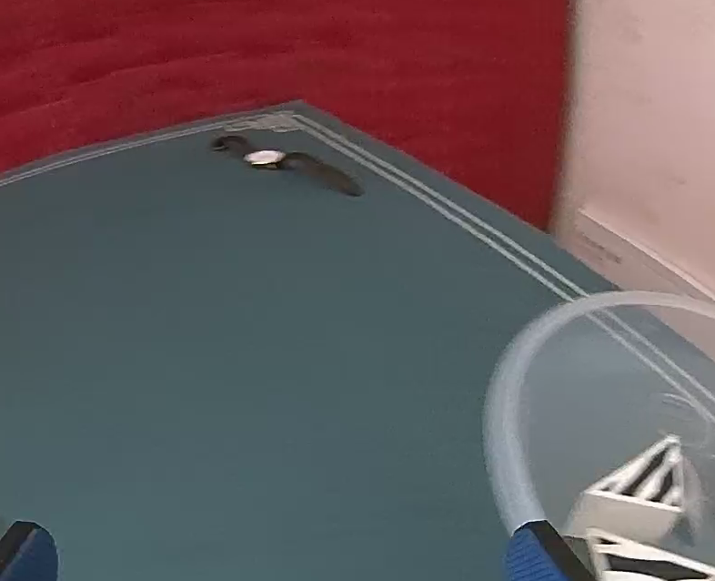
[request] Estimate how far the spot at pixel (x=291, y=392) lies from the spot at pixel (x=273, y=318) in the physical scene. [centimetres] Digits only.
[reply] 6.0
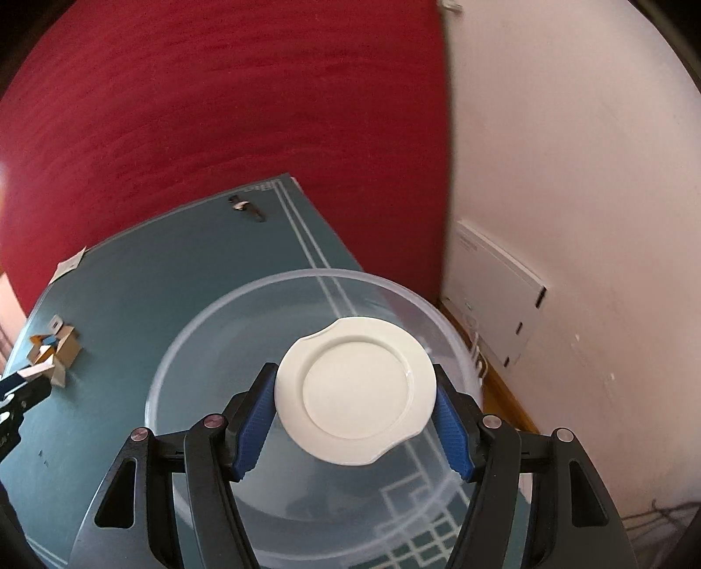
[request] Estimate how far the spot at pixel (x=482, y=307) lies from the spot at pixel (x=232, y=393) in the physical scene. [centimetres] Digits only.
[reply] 84.7
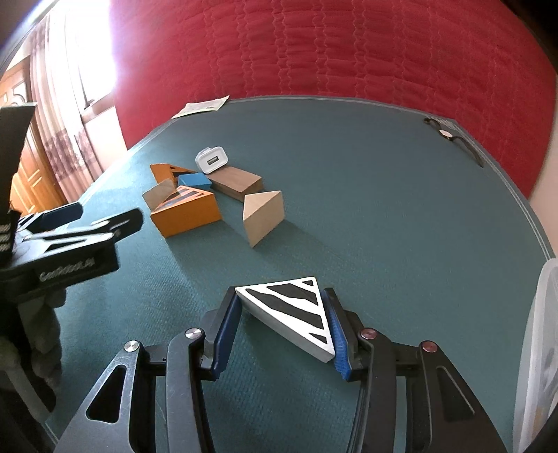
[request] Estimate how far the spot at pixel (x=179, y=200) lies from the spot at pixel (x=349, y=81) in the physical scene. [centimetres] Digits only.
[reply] 51.5
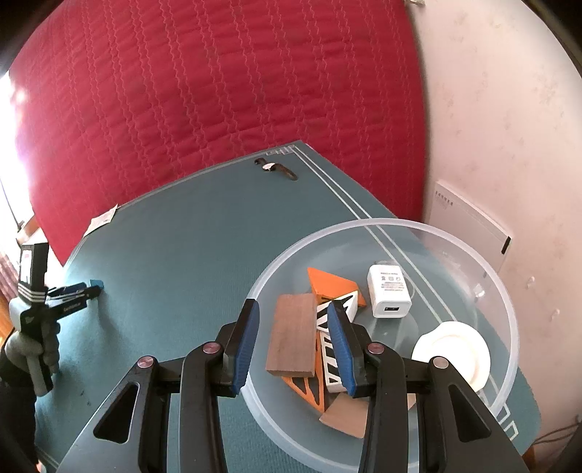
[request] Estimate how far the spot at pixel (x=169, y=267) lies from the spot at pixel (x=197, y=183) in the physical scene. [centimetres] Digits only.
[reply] 31.3
